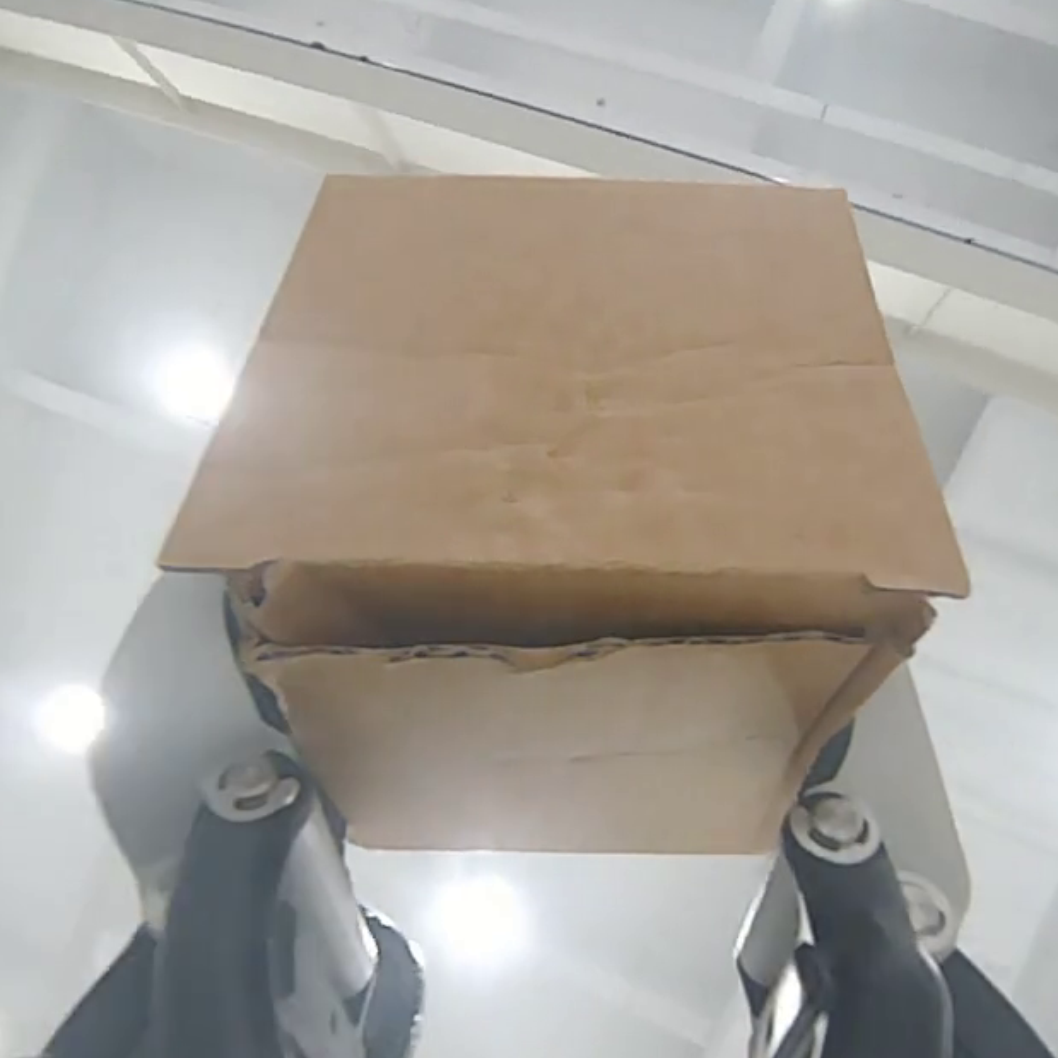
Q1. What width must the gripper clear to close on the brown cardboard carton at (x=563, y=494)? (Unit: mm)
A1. Around 82 mm

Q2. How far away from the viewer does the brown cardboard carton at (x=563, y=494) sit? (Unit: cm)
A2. Around 8.7 cm

